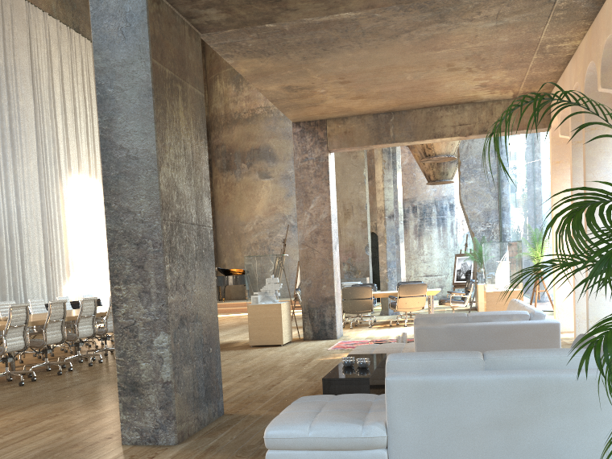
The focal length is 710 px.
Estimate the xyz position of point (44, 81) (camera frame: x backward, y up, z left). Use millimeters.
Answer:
(-19562, 3957, 7066)

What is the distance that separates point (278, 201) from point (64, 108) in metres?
8.87

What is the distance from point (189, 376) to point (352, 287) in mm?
9410

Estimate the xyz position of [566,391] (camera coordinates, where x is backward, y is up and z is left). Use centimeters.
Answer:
(-357, -82, -132)

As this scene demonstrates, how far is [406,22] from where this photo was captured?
8.17 m

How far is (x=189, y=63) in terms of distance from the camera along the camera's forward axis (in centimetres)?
591

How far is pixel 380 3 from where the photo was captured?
587 cm

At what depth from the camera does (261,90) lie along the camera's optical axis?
34.6ft

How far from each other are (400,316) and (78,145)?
36.2ft

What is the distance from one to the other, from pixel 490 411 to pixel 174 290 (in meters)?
2.51

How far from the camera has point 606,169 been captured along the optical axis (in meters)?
9.10

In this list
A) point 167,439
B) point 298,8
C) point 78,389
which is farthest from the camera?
point 78,389

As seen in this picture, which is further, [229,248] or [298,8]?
[229,248]

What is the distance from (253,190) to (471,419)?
23541 mm

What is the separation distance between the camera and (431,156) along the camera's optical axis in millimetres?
16775

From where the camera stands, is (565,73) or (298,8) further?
(565,73)

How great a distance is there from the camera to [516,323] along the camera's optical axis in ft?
22.3

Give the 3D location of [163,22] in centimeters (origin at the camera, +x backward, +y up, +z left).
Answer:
(-542, 151, 105)

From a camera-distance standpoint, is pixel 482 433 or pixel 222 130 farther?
pixel 222 130

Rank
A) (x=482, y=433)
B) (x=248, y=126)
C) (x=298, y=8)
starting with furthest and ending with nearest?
1. (x=248, y=126)
2. (x=298, y=8)
3. (x=482, y=433)

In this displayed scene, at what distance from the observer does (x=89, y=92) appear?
72.5 feet

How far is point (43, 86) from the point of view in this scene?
19516mm

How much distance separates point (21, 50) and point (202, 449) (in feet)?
54.1
